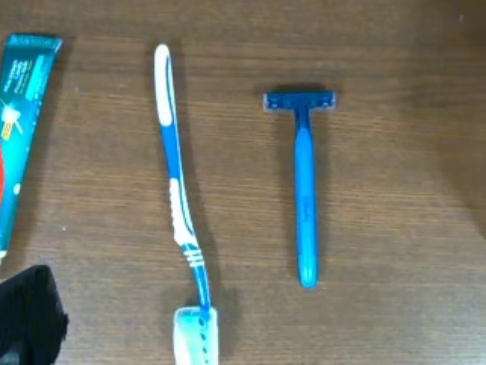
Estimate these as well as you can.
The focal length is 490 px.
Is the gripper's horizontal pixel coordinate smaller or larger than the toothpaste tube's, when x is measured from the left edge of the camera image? larger
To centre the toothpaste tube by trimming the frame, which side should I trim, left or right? right
